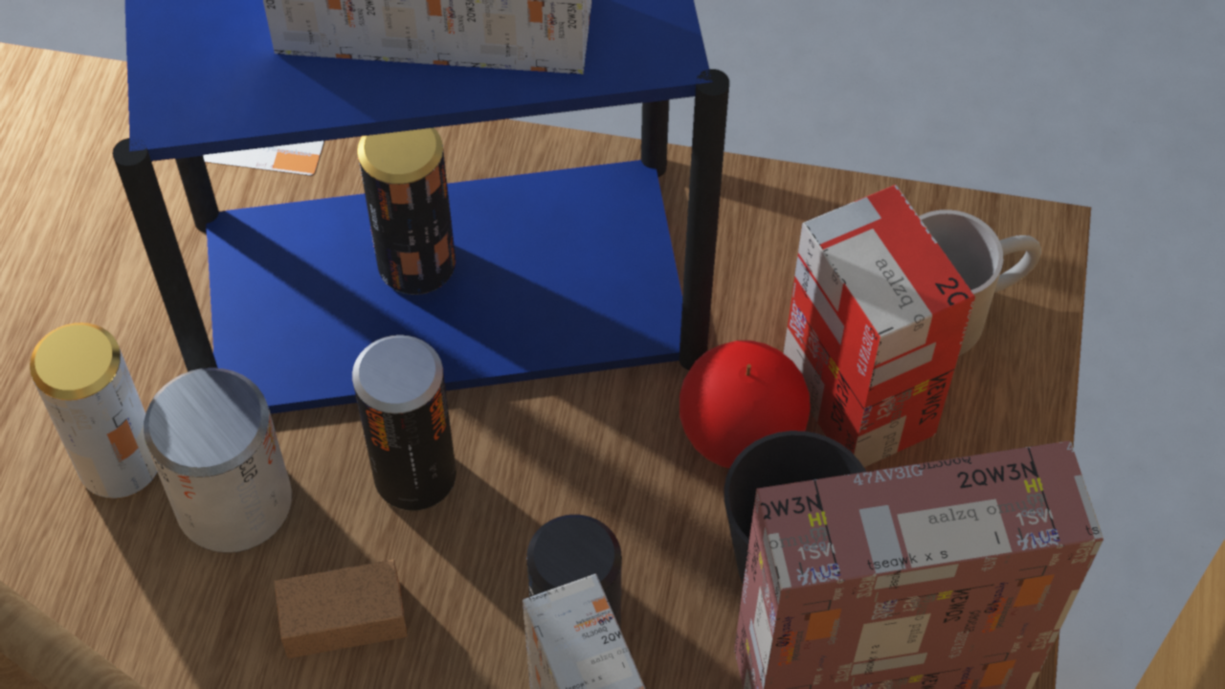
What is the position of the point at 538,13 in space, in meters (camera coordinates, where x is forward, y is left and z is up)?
(1.047, 0.039, 0.173)

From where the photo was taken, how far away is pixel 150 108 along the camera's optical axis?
1.074m

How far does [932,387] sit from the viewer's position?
4.057 feet

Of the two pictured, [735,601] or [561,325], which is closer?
[735,601]

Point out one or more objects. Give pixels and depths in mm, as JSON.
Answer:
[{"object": "box", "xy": [340, 609], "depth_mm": 1202}]

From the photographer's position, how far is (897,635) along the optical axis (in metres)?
1.091

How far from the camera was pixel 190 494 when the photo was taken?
1186 millimetres

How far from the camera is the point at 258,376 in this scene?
4.301 feet

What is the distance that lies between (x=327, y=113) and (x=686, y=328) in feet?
1.031

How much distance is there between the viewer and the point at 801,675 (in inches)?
43.92

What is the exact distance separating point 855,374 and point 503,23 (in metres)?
0.315

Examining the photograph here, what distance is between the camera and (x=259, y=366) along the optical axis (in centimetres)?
131.5

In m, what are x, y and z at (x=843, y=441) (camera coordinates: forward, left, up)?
(1.273, -0.147, -0.062)

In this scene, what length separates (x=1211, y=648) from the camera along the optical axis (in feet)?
5.796

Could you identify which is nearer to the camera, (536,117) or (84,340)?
(84,340)

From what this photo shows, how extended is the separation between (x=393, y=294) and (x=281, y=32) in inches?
11.88

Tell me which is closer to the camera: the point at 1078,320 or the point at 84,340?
the point at 84,340

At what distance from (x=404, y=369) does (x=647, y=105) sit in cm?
28.6
